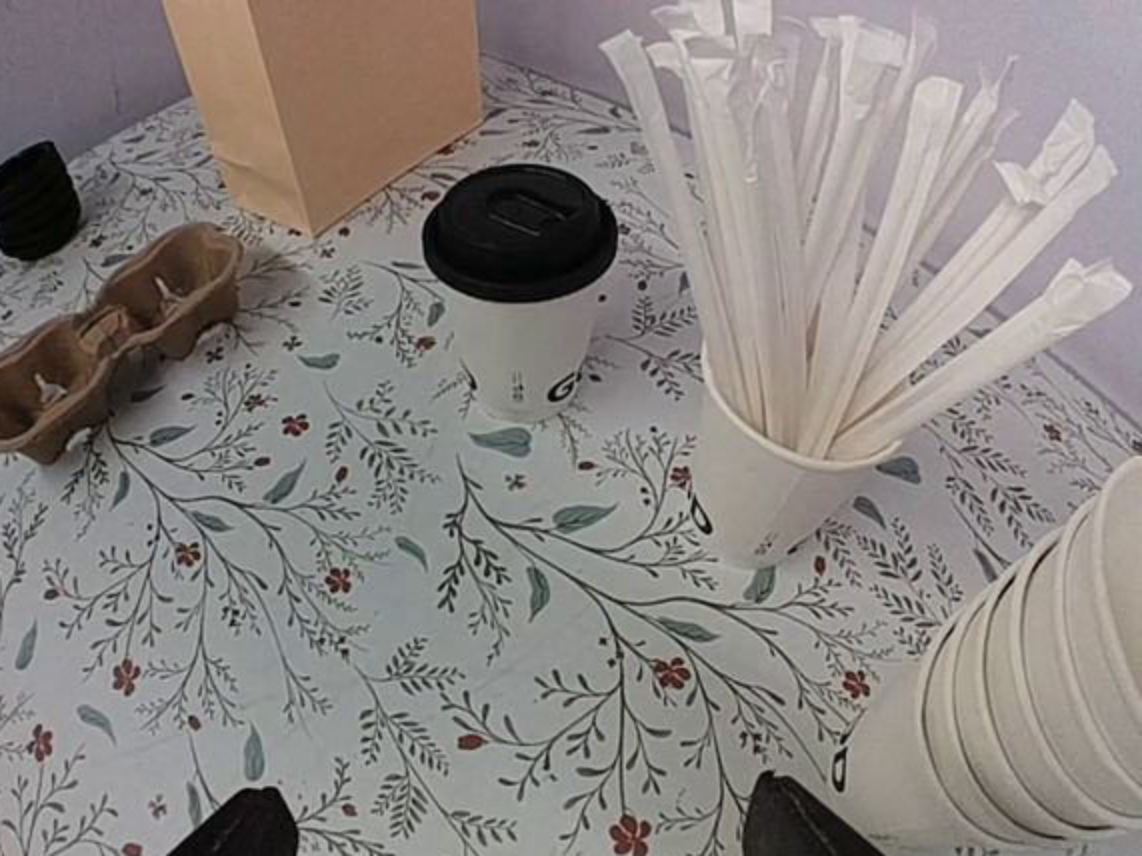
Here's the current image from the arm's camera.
In a re-render with exponential distance fog, which would show stronger contrast, the lid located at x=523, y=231 or the brown pulp cup carrier?
A. the brown pulp cup carrier
B. the lid
B

Which direction, right or left from the camera's perspective, does the brown pulp cup carrier travel if someone pushes it directly toward the lid?
A. left
B. right
B

Suppose a lens blur is added that grows stronger with distance from the camera. Which of the brown pulp cup carrier or the lid would be less blurred?
A. the brown pulp cup carrier
B. the lid
B

Reading the objects left to right like words in a sentence, does the brown pulp cup carrier come before or after the lid?
A. before
B. after
A

